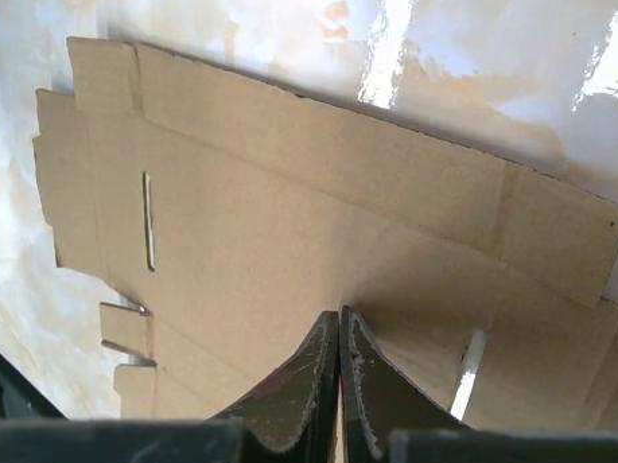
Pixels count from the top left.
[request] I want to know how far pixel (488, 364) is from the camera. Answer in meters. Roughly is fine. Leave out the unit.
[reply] 0.12
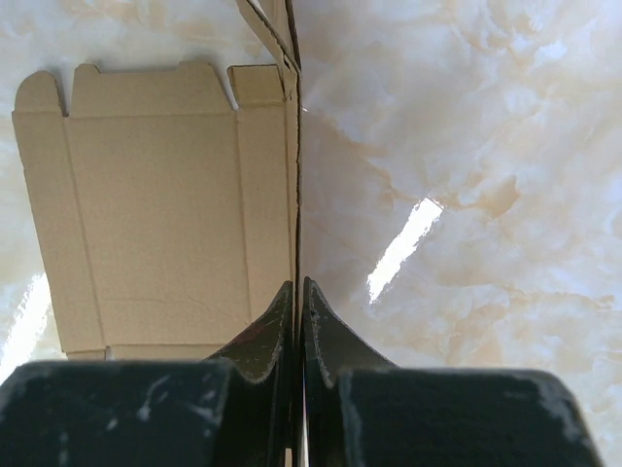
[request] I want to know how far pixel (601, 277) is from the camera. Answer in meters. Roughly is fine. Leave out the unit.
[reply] 0.19
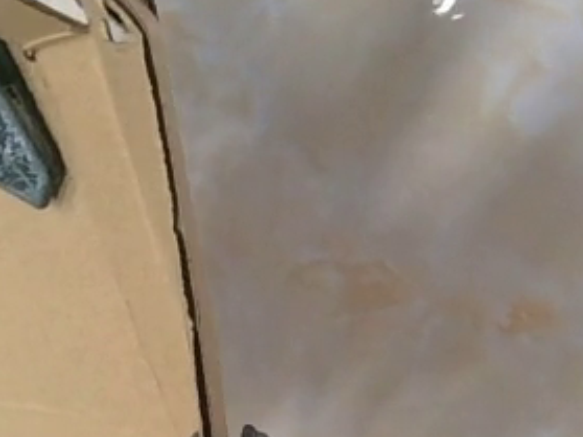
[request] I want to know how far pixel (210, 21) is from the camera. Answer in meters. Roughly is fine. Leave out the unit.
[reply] 0.28
